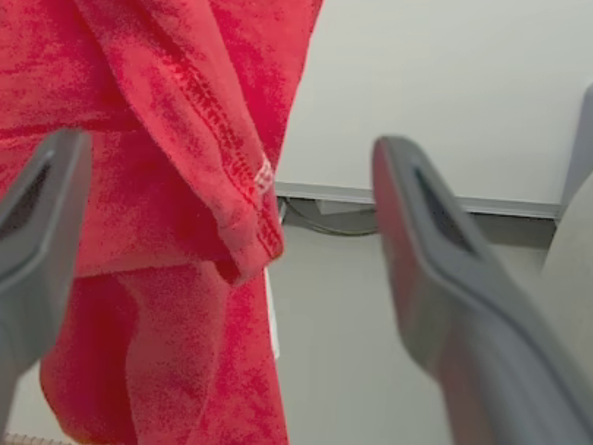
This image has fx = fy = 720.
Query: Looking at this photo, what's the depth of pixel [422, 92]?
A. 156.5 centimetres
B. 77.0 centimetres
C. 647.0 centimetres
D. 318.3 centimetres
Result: B
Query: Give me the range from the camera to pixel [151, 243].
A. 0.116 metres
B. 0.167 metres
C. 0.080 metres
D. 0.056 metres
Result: B
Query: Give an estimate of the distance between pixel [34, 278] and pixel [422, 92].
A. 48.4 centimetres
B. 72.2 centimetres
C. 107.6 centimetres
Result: B
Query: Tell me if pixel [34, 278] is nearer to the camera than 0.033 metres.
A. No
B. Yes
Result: A
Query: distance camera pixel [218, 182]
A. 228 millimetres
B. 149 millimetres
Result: B
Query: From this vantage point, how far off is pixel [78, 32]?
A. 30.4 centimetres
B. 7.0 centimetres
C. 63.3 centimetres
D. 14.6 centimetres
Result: D
